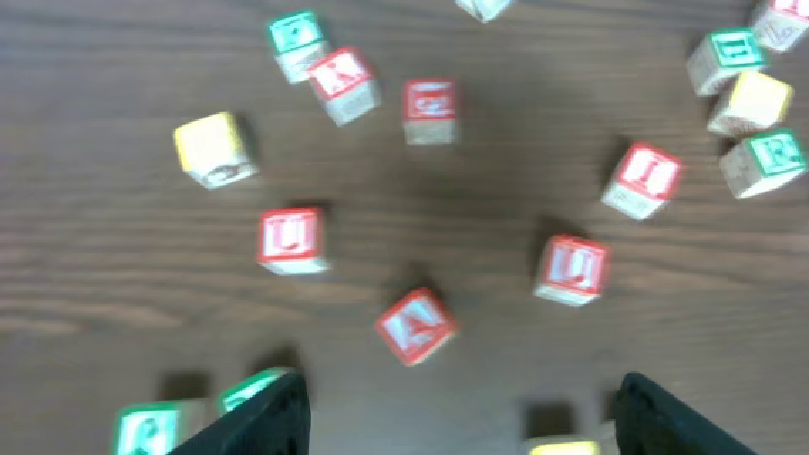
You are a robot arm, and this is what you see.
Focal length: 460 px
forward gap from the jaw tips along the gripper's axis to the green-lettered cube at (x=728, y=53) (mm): 248
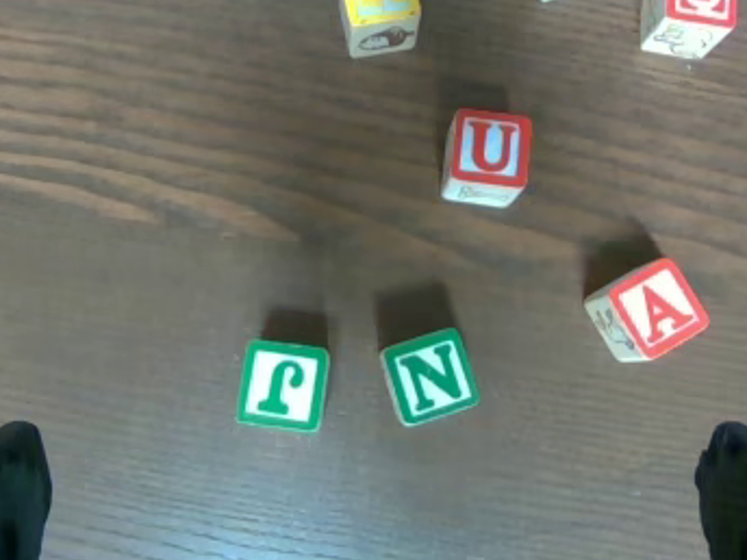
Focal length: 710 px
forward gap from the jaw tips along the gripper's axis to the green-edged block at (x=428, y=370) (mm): 136
